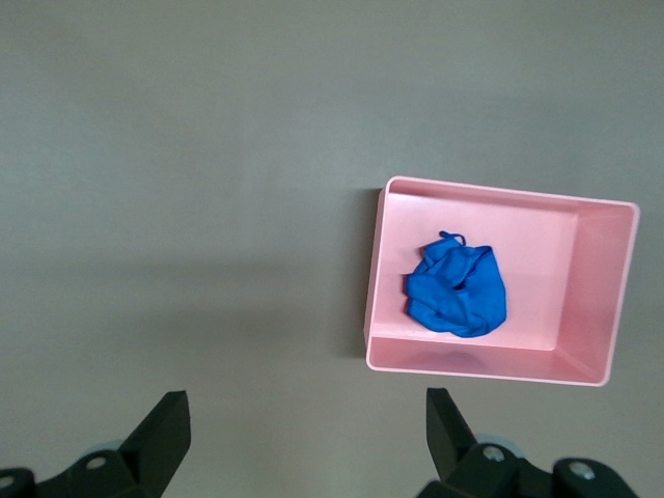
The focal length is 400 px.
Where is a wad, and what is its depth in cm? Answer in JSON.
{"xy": [457, 292], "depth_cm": 57.4}
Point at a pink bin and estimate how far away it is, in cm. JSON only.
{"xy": [602, 301], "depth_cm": 53.9}
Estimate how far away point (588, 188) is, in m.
0.593
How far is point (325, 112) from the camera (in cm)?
56.0
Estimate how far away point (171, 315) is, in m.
0.582
